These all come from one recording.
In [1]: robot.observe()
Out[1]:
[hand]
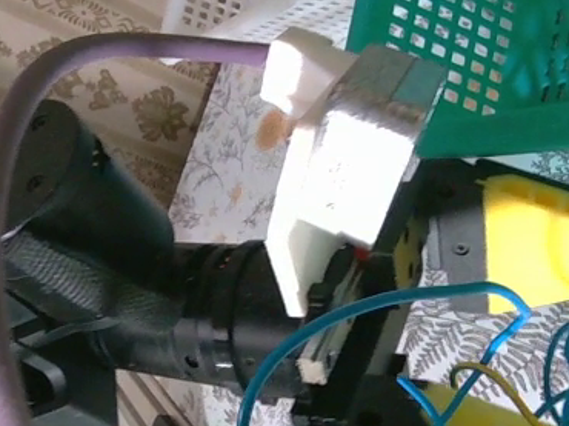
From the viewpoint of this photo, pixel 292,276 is 176mm away.
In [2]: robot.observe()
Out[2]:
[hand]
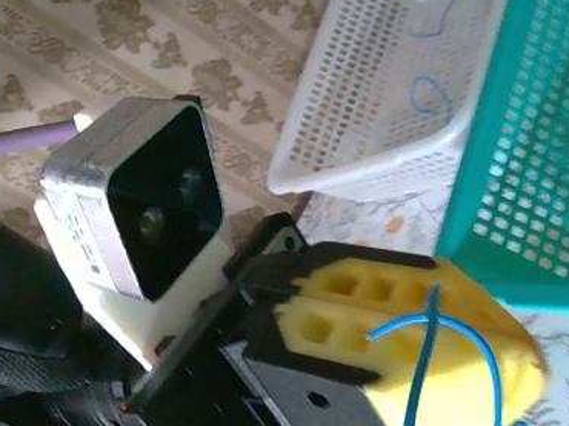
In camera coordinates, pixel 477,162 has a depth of 404mm.
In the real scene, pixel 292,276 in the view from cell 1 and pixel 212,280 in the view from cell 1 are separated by 45mm, point to point.
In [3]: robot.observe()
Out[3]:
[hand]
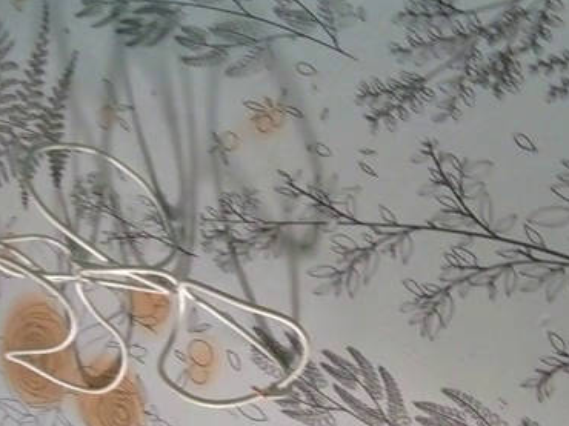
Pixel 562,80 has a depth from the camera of 141mm.
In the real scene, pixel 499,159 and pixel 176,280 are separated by 99mm, point to point.
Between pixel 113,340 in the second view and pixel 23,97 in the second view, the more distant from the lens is pixel 23,97 in the second view.
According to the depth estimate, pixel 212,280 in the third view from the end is 212mm from the camera.
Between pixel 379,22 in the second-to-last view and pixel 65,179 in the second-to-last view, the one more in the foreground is pixel 65,179 in the second-to-last view.
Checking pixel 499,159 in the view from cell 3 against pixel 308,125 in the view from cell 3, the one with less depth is pixel 499,159 in the view from cell 3.
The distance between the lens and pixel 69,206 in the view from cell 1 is 168mm.
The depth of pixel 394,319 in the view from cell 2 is 154mm.
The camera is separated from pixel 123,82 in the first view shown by 695mm.
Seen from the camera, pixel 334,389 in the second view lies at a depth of 143mm.
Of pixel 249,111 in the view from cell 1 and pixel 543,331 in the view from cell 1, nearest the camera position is pixel 543,331 in the view from cell 1.
